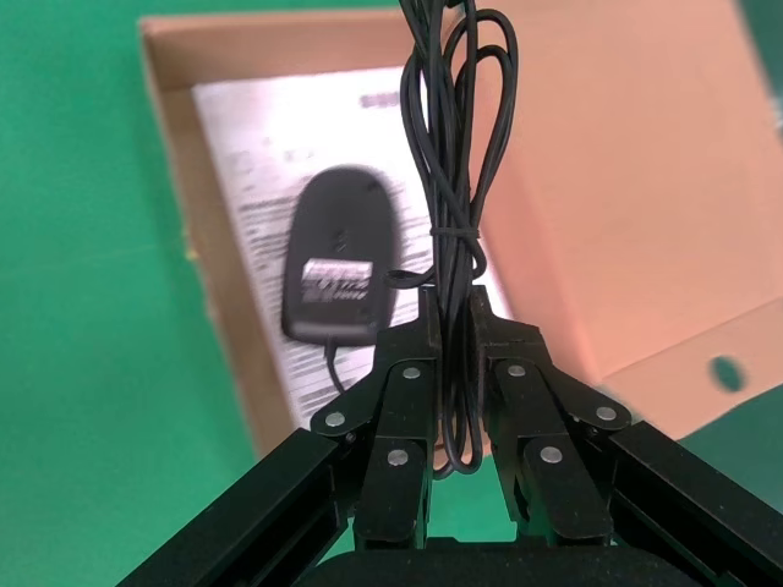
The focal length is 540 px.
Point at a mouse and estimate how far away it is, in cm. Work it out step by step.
Location: (345, 243)
Endpoints: (333, 346), (351, 168)
Span in the image = √((351 - 333)² + (346 - 168)²) = 179 px
True span ≈ 10.6 cm
Distance from the camera = focal length · true span / span in the image = 540 · 10.6 / 179 = 32.0 cm
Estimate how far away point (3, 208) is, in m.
0.266
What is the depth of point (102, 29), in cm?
30.7
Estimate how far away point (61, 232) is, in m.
0.275
